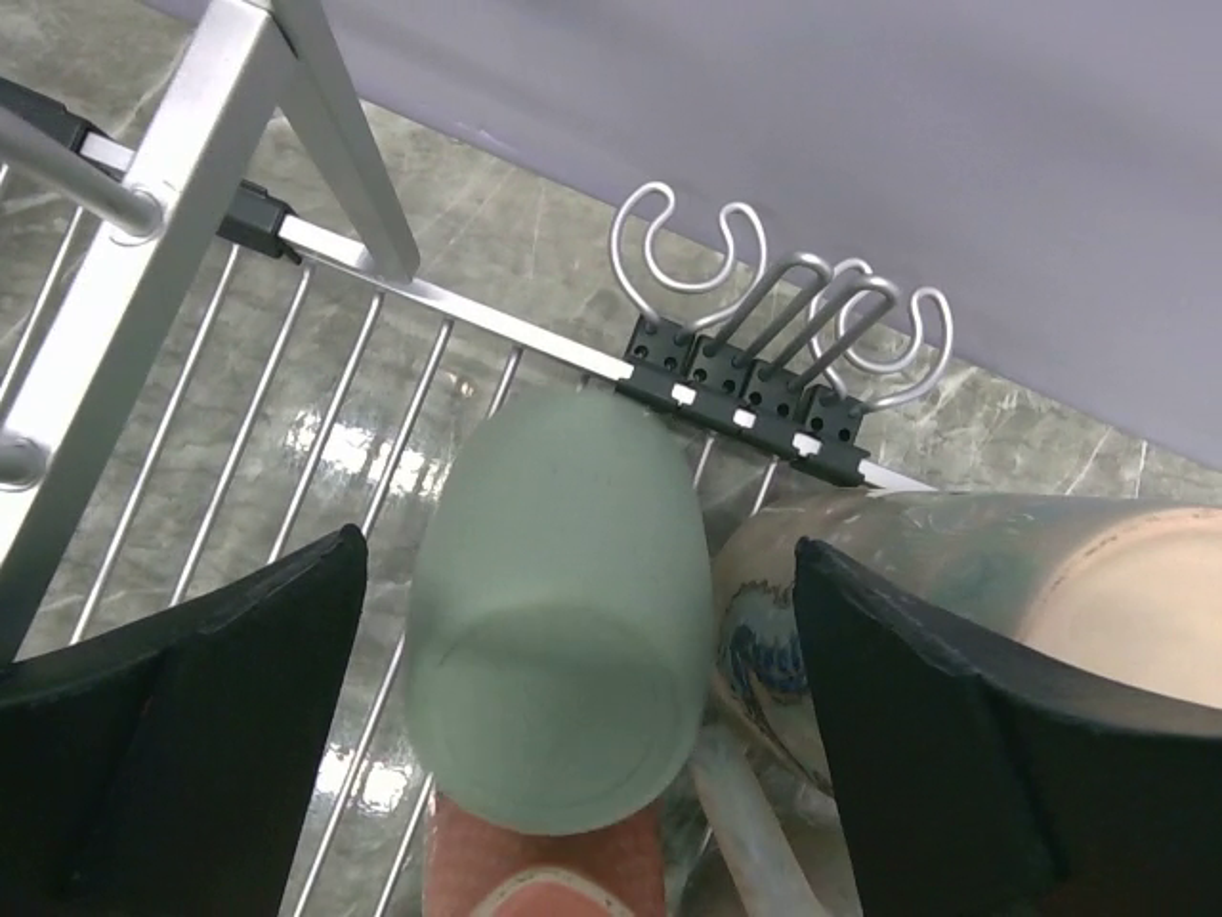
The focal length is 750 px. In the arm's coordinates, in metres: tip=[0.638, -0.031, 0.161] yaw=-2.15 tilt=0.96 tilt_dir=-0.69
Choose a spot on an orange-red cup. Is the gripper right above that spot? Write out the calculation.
Orange-red cup: at (501, 851)
Where the gripper would land: (578, 552)
Offset right in the image ≈ -0.014 m
Offset up in the image ≈ -0.066 m
Image right, in the arm's axes = (cos(yaw), sin(yaw)) = (cos(-2.15), sin(-2.15)) = (-0.547, -0.837)
Image up, in the arm's axes = (-sin(yaw), cos(yaw)) = (0.837, -0.547)
Move = offset right × image right + offset up × image up = -0.014 × (-0.547, -0.837) + (-0.066) × (0.837, -0.547) = (-0.048, 0.048) m
New position = tip + move = (0.638, -0.031) + (-0.048, 0.048) = (0.590, 0.017) m
Length of the move = √((-0.048)² + 0.048²) = 0.068 m
Lined up (within 0.02 m)? 0.068 ≥ 0.02, so no
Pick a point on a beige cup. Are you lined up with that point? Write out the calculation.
Beige cup: at (1070, 591)
Where the gripper would land: (578, 552)
Offset right in the image ≈ 0.072 m
Offset up in the image ≈ -0.004 m
Image right, in the arm's axes = (cos(yaw), sin(yaw)) = (cos(-2.15), sin(-2.15)) = (-0.547, -0.837)
Image up, in the arm's axes = (-sin(yaw), cos(yaw)) = (0.837, -0.547)
Move = offset right × image right + offset up × image up = 0.072 × (-0.547, -0.837) + (-0.004) × (0.837, -0.547) = (-0.043, -0.058) m
New position = tip + move = (0.638, -0.031) + (-0.043, -0.058) = (0.595, -0.089) m
Length of the move = √((-0.043)² + (-0.058)²) = 0.072 m
Lined up (within 0.02 m)? 0.072 ≥ 0.02, so no
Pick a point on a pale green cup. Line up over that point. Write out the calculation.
Pale green cup: at (554, 650)
Where the gripper would land: (578, 552)
Offset right in the image ≈ -0.006 m
Offset up in the image ≈ -0.017 m
Image right, in the arm's axes = (cos(yaw), sin(yaw)) = (cos(-2.15), sin(-2.15)) = (-0.547, -0.837)
Image up, in the arm's axes = (-sin(yaw), cos(yaw)) = (0.837, -0.547)
Move = offset right × image right + offset up × image up = -0.006 × (-0.547, -0.837) + (-0.017) × (0.837, -0.547) = (-0.011, 0.014) m
New position = tip + move = (0.638, -0.031) + (-0.011, 0.014) = (0.627, -0.017) m
Length of the move = √((-0.011)² + 0.014²) = 0.018 m
Lined up before the move (within 0.02 m)? 0.018 < 0.02, so yes
